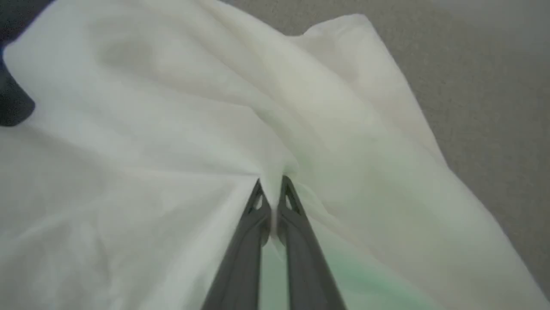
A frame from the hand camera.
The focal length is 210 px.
Order the spot at (399,23) and the spot at (463,164) by distance to the camera: which is closest? Use a full sentence.
In the depth comparison of the spot at (399,23) and the spot at (463,164), the closer one is the spot at (463,164).
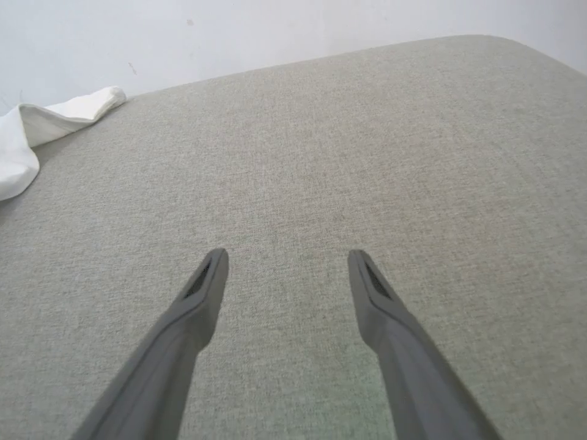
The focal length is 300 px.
Order the spot at (47,384) and the spot at (458,108) by distance to the camera: which is closest? Use a full sentence.
In the depth comparison of the spot at (47,384) and the spot at (458,108), the closer one is the spot at (47,384).
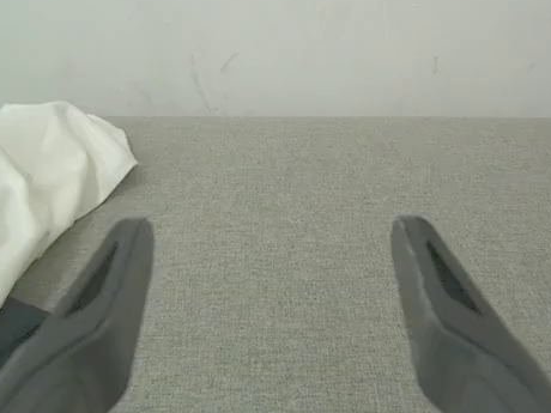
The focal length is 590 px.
Order the spot at (510,30) and the spot at (19,168) by distance to the camera: which is closest? Use a full sentence.
In the depth comparison of the spot at (510,30) and the spot at (19,168), the closer one is the spot at (19,168).
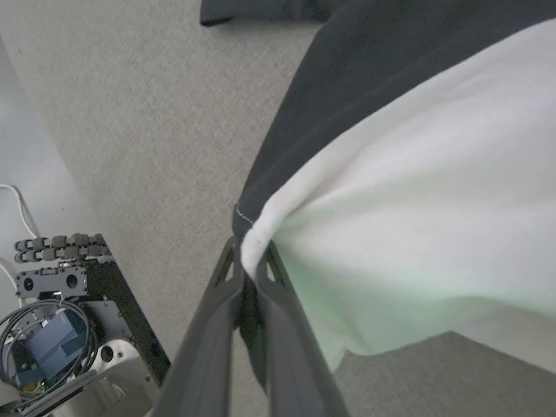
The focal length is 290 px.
Order the spot at (213,204) and the spot at (125,244) by distance to the camera: which is closest? Use a full sentence.
In the depth comparison of the spot at (213,204) and the spot at (125,244), the closer one is the spot at (213,204).
